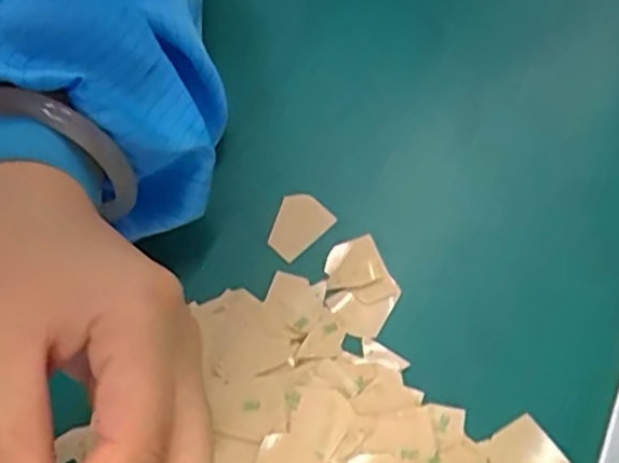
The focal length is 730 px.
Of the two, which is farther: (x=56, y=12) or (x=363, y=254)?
(x=363, y=254)

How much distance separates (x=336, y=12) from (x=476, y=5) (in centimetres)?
11.7

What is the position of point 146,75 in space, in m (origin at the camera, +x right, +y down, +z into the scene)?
(-0.061, -0.058, 0.270)

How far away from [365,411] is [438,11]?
1.263 ft

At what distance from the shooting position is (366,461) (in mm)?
266

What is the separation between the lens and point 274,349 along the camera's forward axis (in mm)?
287

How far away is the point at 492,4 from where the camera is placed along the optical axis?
541 millimetres

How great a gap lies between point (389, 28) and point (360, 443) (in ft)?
1.33

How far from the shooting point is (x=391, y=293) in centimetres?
30.3

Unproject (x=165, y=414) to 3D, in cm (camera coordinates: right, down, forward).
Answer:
(-3.6, 4.6, 18.3)

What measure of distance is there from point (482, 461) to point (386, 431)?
3.7 cm

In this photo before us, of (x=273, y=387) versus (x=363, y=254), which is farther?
(x=363, y=254)

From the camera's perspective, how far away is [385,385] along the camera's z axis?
28.2 cm

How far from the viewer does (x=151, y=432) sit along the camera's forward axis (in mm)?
180

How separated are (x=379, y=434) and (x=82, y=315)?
0.13 m

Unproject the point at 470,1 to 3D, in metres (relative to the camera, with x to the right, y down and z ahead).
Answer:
(0.120, -0.172, 0.548)

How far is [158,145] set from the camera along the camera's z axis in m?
0.26

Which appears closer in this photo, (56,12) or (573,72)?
(56,12)

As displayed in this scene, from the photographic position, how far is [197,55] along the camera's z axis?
298mm

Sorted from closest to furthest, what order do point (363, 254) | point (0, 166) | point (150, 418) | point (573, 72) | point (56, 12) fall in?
point (150, 418) < point (0, 166) < point (56, 12) < point (363, 254) < point (573, 72)

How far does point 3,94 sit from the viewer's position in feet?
0.80

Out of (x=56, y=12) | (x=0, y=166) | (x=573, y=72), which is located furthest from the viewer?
(x=573, y=72)
